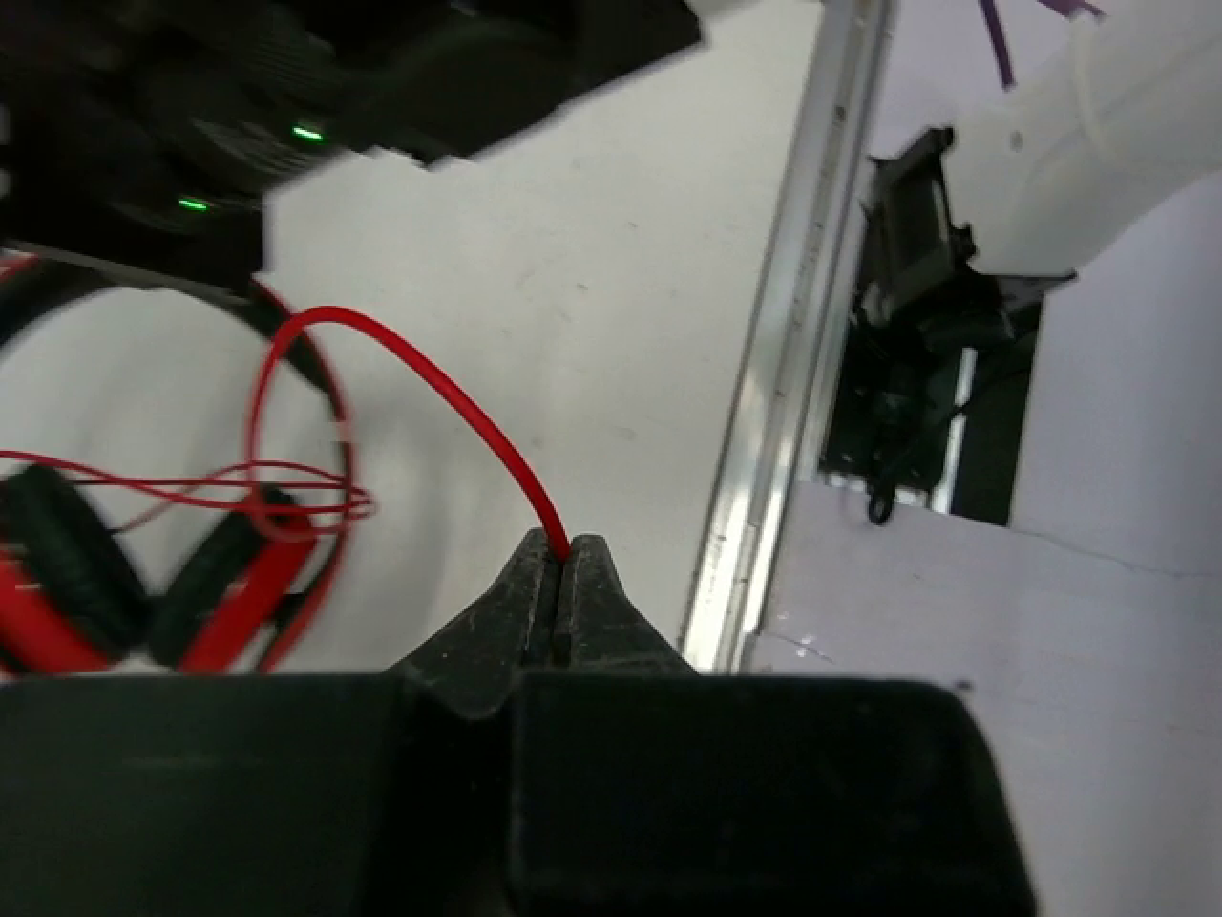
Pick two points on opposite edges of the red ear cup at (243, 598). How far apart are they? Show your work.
Actual size ≈ 3.9 cm
Edges: (191, 560), (272, 620)
Size in pixels = √((272 − 191)² + (620 − 560)²) = 101 px
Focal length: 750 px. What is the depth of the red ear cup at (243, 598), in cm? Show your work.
Distance from the camera = focal length × actual size / size in pixels = 750 × 3.9 / 101 = 29.0 cm
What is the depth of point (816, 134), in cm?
47.4
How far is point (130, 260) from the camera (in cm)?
23.6
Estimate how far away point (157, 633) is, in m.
0.288
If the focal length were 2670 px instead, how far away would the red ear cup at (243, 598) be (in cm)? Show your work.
Distance from the camera = focal length × actual size / size in pixels = 2670 × 3.9 / 101 = 103.1 cm
